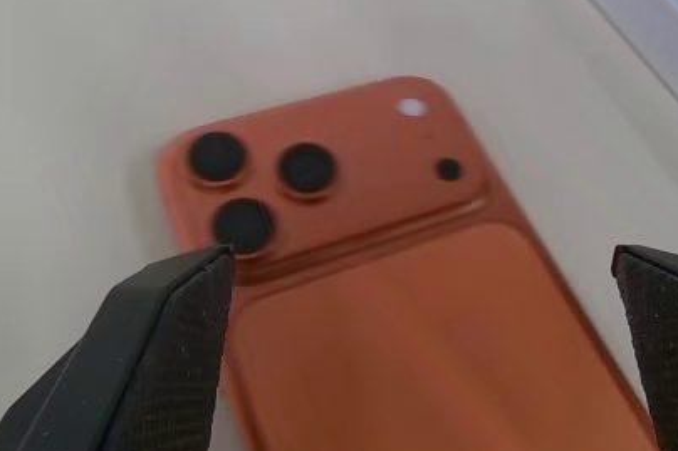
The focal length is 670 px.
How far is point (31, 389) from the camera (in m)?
0.064
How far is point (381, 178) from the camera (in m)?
0.158
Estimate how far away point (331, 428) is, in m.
0.126
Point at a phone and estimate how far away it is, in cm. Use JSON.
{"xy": [492, 433], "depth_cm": 12.7}
